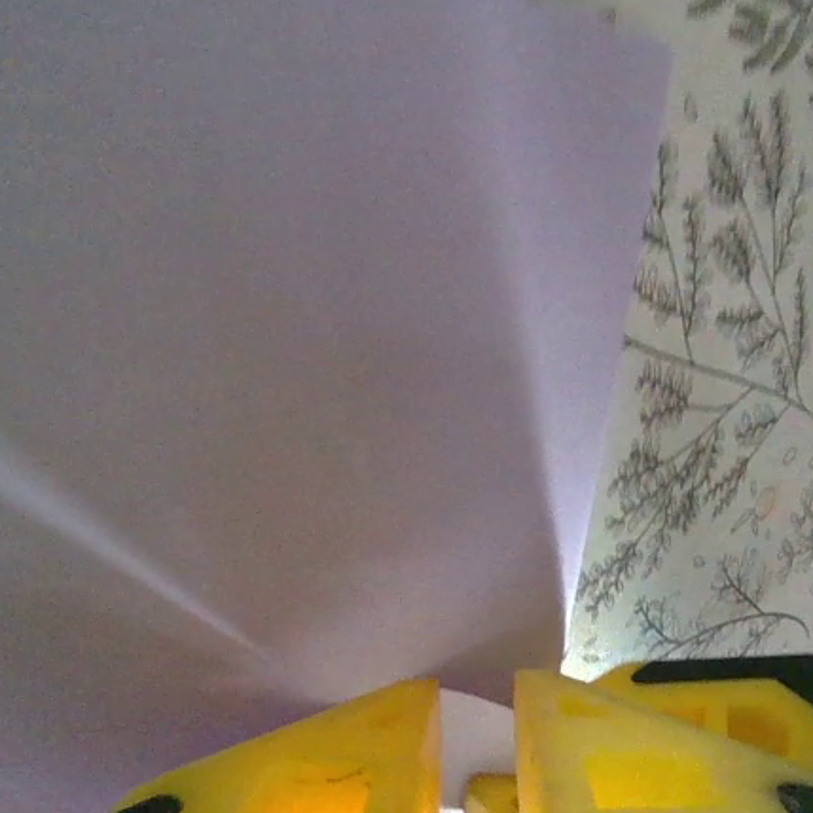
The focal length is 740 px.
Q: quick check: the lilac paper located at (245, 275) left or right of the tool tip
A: The lilac paper located at (245, 275)? left.
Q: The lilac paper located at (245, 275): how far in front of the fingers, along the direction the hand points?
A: Looks like 1.3 cm.
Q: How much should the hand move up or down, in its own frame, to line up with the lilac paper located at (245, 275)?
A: You'd move 5.2 cm up.
